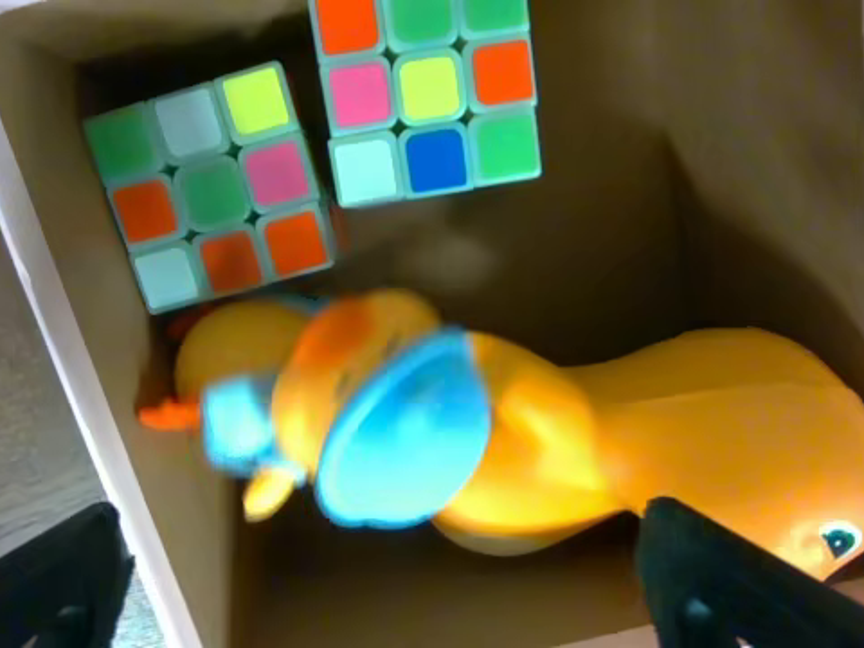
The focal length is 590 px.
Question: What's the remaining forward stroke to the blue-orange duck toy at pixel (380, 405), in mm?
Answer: 45 millimetres

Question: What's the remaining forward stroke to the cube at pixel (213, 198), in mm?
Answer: 88 millimetres

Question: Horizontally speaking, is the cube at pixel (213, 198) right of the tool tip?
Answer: no

